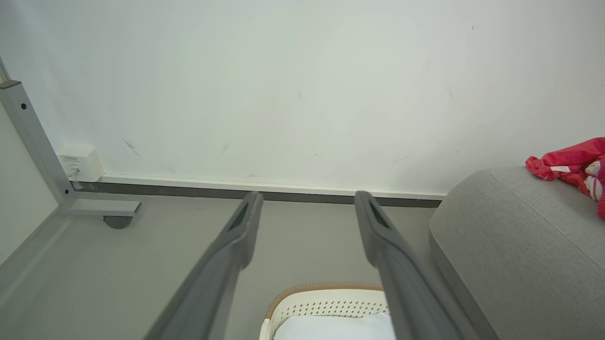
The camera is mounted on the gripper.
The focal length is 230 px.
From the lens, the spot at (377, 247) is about 8.0 centimeters away.
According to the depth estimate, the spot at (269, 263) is 62.1 centimeters from the camera.
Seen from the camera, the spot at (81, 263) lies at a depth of 53.7 centimeters.
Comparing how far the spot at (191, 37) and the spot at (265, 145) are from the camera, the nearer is the spot at (191, 37).
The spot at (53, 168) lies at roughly 51.8 centimeters from the camera.
